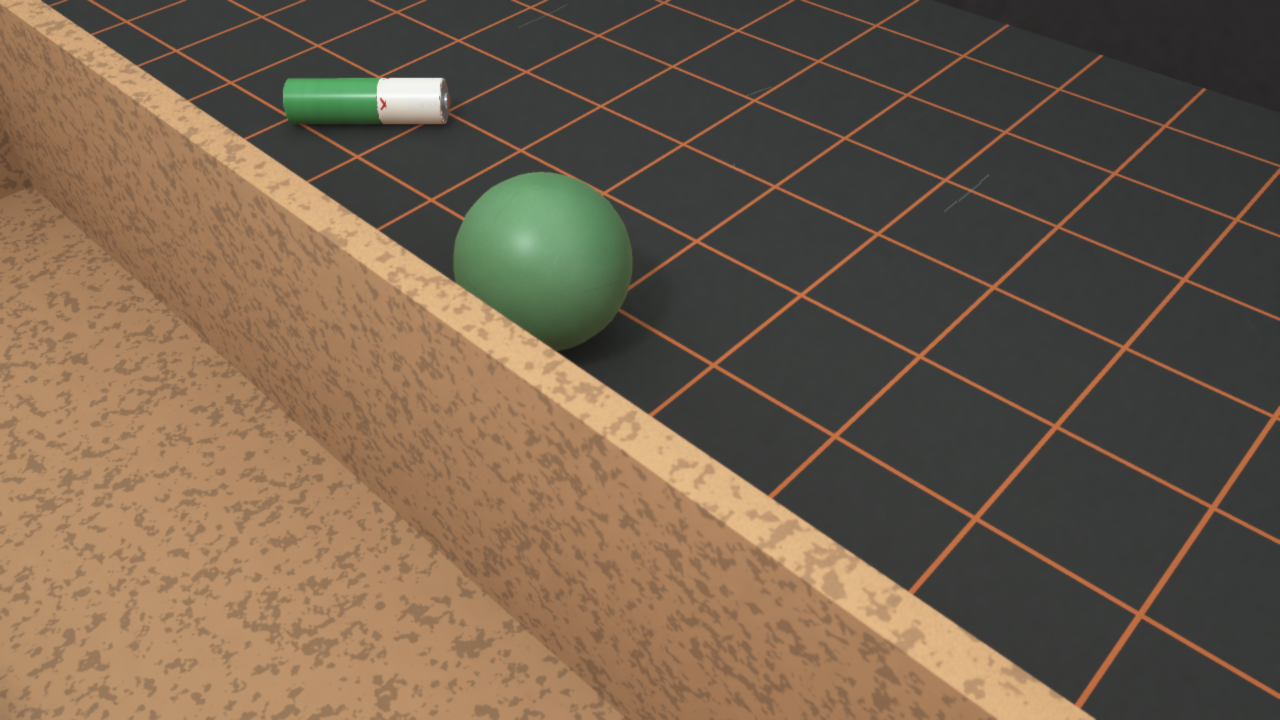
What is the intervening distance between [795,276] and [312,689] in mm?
160

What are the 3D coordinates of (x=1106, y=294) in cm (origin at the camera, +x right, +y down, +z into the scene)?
(12.1, -1.7, 28.4)

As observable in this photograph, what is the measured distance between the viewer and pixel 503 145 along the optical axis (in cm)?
34.2

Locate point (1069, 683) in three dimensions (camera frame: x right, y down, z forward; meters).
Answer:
(0.079, 0.060, 0.202)

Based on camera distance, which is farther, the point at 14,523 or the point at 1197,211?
the point at 1197,211

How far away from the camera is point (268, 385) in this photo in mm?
251

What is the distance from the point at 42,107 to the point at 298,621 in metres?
0.151

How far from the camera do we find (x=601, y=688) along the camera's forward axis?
0.642 feet

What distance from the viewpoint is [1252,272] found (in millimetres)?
290

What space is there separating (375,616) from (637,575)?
7.4 centimetres

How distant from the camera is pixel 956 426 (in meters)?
0.250

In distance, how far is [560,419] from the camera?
153 mm

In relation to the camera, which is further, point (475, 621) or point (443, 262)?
point (443, 262)

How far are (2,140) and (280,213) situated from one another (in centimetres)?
17.5

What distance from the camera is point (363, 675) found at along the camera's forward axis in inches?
7.95

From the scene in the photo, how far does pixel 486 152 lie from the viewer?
1.114 ft

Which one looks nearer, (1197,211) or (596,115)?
(1197,211)
